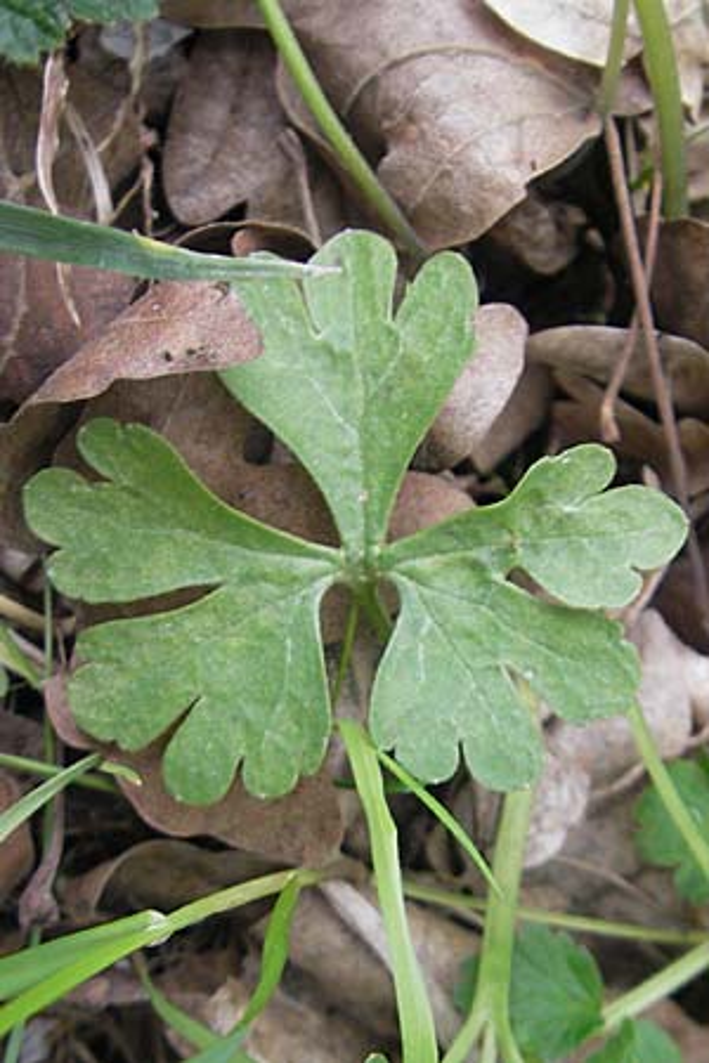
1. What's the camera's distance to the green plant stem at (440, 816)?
18.4 centimetres.
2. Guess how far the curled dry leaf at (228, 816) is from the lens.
19.4 centimetres.
